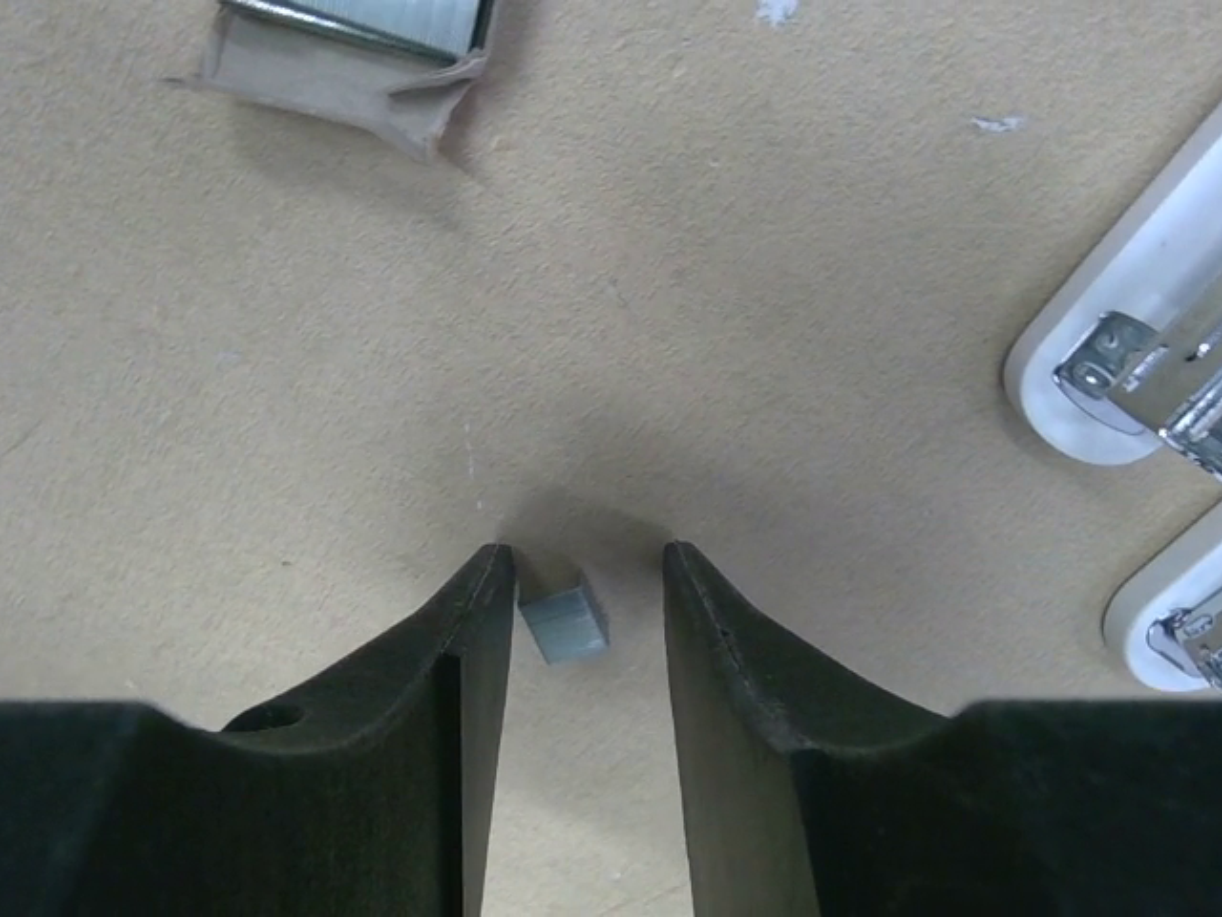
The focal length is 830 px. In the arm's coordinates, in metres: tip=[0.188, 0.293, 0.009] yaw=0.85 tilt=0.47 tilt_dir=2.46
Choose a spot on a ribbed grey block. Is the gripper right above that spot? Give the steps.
Ribbed grey block: at (566, 619)
Going straight down, the gripper lands at: (587, 550)
Offset right in the image ≈ -0.004 m
Offset up in the image ≈ -0.013 m
Image right, in the arm's axes = (cos(yaw), sin(yaw)) = (cos(0.85), sin(0.85)) = (0.660, 0.751)
Image up, in the arm's axes = (-sin(yaw), cos(yaw)) = (-0.751, 0.660)
Move = offset right · image right + offset up · image up = -0.004 · (0.660, 0.751) + (-0.013) · (-0.751, 0.660) = (0.007, -0.012) m
New position = tip + move = (0.188, 0.293) + (0.007, -0.012) = (0.195, 0.281) m
Length of the move = √(0.007² + (-0.012)²) = 0.014 m
Lined up (within 0.02 m)? 0.014 < 0.02, so yes
